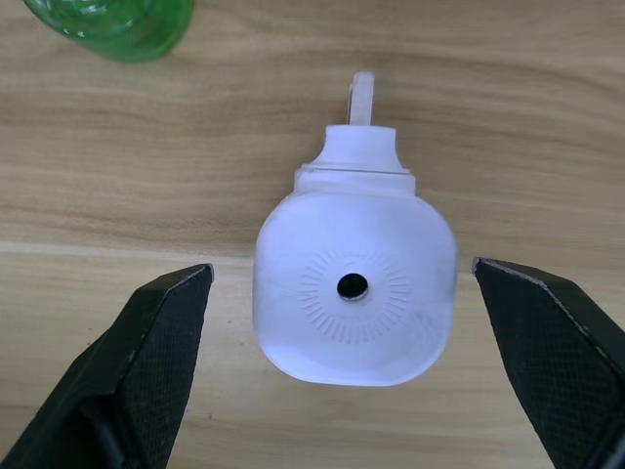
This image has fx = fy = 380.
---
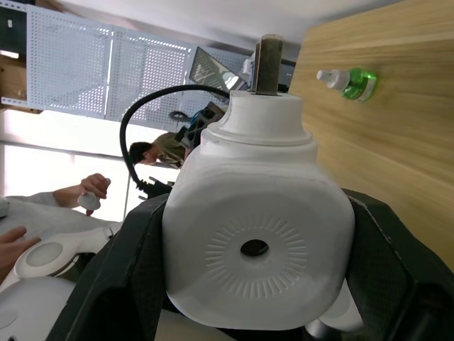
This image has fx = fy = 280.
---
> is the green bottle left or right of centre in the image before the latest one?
left
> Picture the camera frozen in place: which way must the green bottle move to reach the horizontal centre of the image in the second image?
left
